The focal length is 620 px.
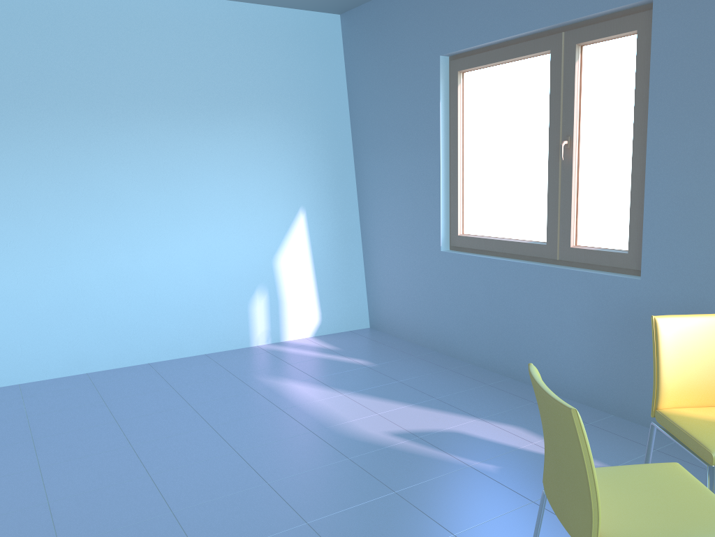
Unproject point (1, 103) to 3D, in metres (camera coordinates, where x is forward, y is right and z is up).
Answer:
(3.72, -2.14, 0.99)

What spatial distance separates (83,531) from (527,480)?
5.56 ft

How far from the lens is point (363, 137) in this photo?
191 inches

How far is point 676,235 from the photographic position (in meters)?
2.76

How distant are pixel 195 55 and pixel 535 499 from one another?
3.58 metres

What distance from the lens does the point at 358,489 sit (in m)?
2.46

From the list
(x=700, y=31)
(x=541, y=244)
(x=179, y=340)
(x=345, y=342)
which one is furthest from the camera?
(x=345, y=342)

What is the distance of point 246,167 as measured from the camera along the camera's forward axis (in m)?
4.52

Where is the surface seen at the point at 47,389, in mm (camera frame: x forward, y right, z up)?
(3741, -1871, -732)

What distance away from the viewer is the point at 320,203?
4.83 m

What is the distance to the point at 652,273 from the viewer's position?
2.88 m

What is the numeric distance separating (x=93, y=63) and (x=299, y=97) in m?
1.47

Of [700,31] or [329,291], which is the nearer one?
[700,31]

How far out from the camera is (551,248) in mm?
3439

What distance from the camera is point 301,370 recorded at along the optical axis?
398cm

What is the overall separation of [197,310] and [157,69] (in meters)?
1.66

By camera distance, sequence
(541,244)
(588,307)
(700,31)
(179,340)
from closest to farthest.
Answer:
(700,31) < (588,307) < (541,244) < (179,340)

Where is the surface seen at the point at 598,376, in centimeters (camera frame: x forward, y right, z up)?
(320, 124, -56)

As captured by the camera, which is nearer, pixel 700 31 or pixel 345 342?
pixel 700 31

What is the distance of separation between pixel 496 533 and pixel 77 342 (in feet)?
9.75

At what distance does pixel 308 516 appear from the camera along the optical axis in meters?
2.28

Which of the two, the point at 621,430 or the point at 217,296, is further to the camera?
the point at 217,296

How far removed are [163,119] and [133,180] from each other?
47 cm
